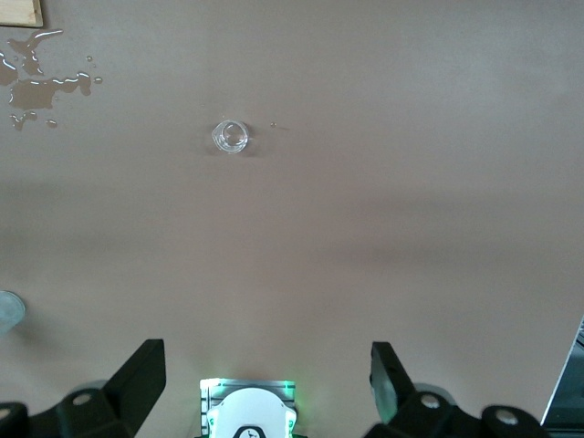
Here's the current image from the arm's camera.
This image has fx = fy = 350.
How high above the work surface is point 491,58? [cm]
Approximately 0.0cm.
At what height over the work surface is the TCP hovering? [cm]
Approximately 45.7cm.
